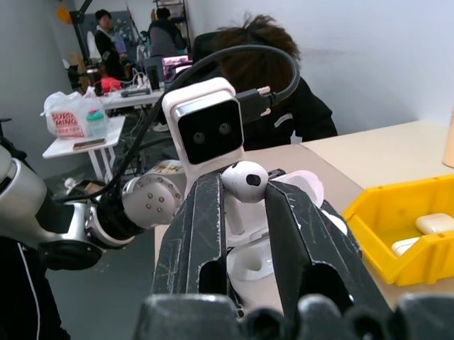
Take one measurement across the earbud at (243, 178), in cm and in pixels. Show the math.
Actual size ≈ 1.5 cm
Opposite edges: (239, 201), (248, 161)
Size in the image = sqrt((248 - 239)^2 + (201 - 161)^2) = 41 px
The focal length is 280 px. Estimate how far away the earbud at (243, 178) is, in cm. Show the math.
Depth = focal length * actual size / size in the image = 280 * 1.5 / 41 = 10.2 cm
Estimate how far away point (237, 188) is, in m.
0.10
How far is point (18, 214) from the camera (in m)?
0.26
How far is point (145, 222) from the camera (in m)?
0.30
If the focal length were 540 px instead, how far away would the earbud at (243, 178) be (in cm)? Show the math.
Depth = focal length * actual size / size in the image = 540 * 1.5 / 41 = 19.8 cm
